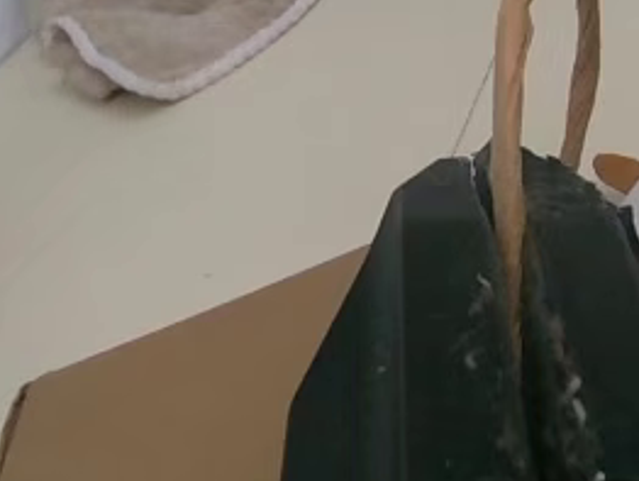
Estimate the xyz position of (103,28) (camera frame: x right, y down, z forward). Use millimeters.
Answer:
(-129, -128, 581)

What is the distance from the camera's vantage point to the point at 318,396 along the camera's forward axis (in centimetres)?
6.6

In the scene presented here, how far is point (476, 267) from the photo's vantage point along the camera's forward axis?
0.068 m

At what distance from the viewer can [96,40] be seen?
57.3 centimetres

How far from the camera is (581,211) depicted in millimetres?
73

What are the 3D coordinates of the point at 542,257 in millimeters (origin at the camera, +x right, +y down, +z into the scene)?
(16, 1, 69)

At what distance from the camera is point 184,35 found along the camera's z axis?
1.911ft

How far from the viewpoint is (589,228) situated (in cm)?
7.2

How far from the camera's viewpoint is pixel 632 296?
0.066 meters

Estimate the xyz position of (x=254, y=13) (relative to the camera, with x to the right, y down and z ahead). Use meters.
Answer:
(-0.039, -0.139, 0.583)

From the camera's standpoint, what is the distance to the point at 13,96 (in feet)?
2.133

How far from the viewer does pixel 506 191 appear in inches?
2.92
